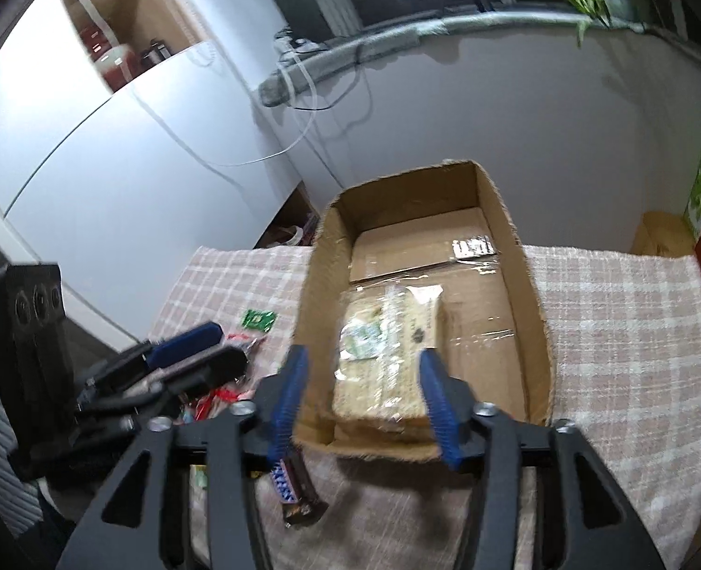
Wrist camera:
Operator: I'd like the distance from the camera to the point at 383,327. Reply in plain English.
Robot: The point at 383,327 lies at roughly 20.5 cm from the camera.
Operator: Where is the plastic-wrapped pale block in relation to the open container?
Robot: inside it
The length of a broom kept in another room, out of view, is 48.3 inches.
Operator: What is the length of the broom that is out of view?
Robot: 48.3 inches
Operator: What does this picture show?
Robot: A robot gripper is positioned over an open cardboard box holding a plastic-wrapped item, on a checked tablecloth with wrapped sweets to the left.
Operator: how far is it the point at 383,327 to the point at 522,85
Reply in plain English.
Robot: The distance separating the point at 383,327 and the point at 522,85 is roughly 51.4 cm.
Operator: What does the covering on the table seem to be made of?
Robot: It seems to be made of checked fabric.
